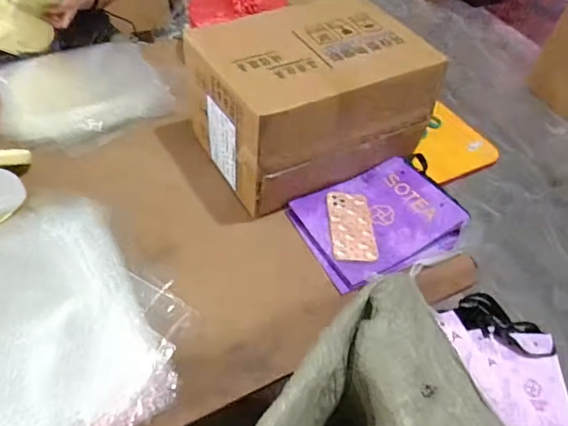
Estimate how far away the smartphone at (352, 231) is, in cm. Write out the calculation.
Edge pixels: (348, 192), (356, 262)
True span across the line of sight ≈ 13.0 cm
Span in the image = √((356 − 348)² + (262 − 192)²) = 70 px
Focal length ≈ 460 px
Distance from the camera = focal length × true span ÷ span in the image = 460 × 13.0 ÷ 70 = 85.4 cm
